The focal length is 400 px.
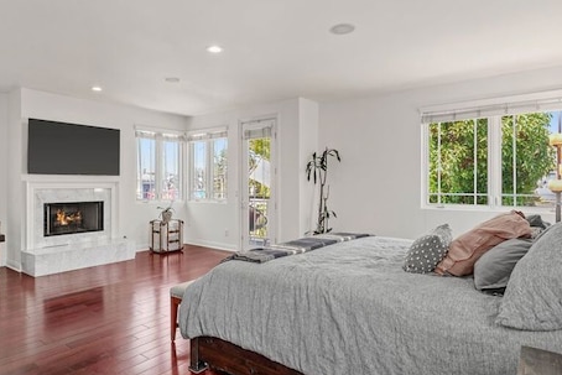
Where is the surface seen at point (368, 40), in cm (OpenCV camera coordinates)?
(76, -131, 360)

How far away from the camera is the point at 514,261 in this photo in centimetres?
193

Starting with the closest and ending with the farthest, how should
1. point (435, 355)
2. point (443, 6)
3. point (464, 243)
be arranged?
point (435, 355), point (464, 243), point (443, 6)

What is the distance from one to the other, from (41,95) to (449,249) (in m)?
5.49

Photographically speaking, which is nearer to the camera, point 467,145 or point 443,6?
point 443,6

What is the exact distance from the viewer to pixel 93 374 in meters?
2.45

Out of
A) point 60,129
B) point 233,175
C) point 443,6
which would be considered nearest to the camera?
point 443,6

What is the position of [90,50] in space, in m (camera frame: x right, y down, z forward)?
(-1.82, -1.31, 3.70)

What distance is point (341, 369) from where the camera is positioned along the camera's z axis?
1914 mm

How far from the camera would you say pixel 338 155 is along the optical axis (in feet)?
19.9

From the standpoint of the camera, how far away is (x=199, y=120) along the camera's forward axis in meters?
7.36

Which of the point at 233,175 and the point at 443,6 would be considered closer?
the point at 443,6

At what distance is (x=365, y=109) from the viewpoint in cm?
580

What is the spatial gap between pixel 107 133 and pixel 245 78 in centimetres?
270

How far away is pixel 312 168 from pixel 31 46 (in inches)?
154

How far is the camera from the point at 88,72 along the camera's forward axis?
4436 mm

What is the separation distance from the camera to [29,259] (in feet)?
16.1

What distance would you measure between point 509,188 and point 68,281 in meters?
5.39

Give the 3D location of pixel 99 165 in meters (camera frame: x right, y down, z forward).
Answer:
(-2.82, -0.34, 5.96)

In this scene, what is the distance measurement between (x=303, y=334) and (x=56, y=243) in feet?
15.9

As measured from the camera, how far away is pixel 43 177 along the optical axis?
534 centimetres

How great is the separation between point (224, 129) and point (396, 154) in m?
3.05

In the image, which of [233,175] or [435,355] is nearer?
[435,355]
